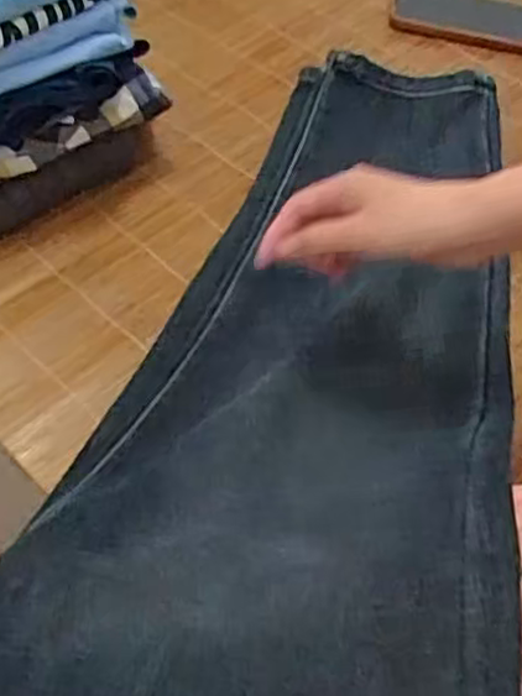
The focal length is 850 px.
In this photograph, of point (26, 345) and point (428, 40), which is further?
point (428, 40)

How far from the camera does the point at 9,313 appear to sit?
1.902 feet

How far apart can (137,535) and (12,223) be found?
0.280 metres

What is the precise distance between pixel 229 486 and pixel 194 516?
3.1cm

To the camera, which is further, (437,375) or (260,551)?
(437,375)

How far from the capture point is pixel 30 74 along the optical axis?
1.800 ft

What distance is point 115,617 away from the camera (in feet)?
1.299

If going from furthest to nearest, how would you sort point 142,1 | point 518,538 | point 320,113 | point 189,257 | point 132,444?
1. point 142,1
2. point 320,113
3. point 189,257
4. point 132,444
5. point 518,538

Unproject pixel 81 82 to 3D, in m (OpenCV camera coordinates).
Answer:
(-0.126, -0.186, 0.572)

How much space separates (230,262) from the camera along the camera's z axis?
591 mm

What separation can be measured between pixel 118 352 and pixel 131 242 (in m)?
0.103

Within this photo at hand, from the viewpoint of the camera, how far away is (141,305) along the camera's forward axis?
59.6 cm

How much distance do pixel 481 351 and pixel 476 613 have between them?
21.2 centimetres

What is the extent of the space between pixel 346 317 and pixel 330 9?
42.0 cm

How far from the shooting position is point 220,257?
0.606 meters

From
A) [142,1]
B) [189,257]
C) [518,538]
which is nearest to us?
[518,538]

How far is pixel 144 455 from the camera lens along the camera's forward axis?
0.499 metres

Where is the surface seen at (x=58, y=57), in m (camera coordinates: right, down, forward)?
(-0.139, -0.199, 0.558)

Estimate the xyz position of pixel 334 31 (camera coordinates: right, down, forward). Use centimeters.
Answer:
(7.3, -31.6, 81.8)

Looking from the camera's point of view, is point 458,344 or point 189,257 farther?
point 189,257

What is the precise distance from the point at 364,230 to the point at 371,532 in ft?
0.535

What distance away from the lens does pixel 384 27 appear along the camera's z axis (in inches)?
32.27

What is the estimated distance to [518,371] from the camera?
1.924ft
